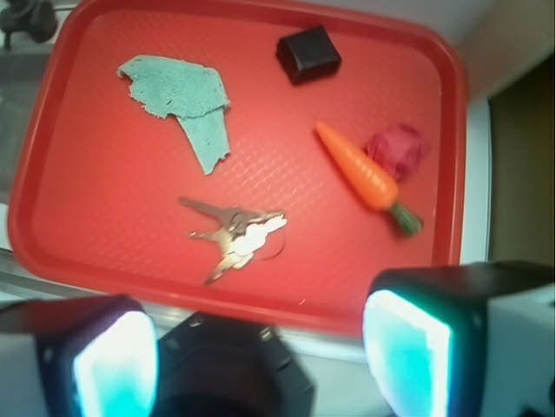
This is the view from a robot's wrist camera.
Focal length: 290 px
depth at the tray at 82,261 (mm): 254
measured depth of the spot at 464,107 (mm): 265
range to the spot at 348,198 (mm): 265
depth of the spot at 370,151 (mm): 245
